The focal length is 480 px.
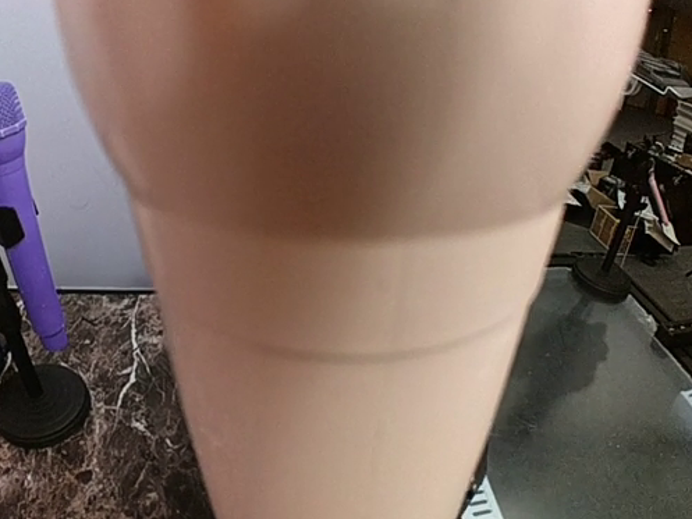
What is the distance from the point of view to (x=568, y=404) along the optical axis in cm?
49.9

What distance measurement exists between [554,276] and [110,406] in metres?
0.68

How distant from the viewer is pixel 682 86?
0.54m

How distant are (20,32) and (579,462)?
2.736 ft

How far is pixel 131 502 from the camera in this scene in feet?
1.12

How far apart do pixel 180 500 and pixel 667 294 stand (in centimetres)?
264.4

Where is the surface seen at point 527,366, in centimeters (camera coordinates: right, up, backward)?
(22.4, -13.2, -55.2)

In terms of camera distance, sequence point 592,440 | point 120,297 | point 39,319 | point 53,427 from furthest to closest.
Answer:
point 120,297 → point 592,440 → point 53,427 → point 39,319

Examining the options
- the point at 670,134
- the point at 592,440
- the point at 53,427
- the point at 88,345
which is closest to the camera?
the point at 53,427

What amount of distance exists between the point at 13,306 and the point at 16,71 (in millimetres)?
360

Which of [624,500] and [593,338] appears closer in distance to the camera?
[624,500]

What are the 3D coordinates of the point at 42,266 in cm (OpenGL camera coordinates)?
(-24.4, -0.6, -33.2)

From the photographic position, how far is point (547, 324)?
2.072 ft

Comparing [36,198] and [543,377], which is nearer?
[543,377]

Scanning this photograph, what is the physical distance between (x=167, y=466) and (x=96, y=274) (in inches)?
15.74

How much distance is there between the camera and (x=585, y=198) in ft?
10.07

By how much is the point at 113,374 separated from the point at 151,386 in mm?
48

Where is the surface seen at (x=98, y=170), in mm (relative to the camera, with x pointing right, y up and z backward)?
(-340, 123, -589)

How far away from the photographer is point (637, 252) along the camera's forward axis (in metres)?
2.62

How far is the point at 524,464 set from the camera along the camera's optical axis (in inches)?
16.64

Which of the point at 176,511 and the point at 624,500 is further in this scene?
the point at 624,500

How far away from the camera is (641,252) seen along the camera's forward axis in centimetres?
262.9

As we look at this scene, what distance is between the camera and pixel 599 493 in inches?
15.35
